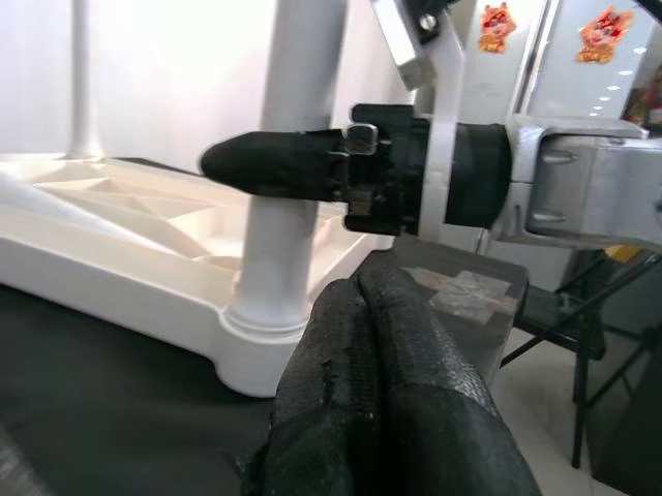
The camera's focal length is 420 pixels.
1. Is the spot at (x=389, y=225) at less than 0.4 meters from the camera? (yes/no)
yes
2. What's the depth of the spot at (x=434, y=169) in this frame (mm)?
That's 172 millimeters.
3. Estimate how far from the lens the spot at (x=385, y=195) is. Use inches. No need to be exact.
The spot at (x=385, y=195) sits about 7 inches away.
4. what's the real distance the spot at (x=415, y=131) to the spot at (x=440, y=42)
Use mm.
That's roughly 34 millimeters.
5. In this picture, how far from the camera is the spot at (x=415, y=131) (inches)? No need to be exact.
7 inches, roughly.
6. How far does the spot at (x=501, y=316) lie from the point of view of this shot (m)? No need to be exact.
0.44 meters from the camera.
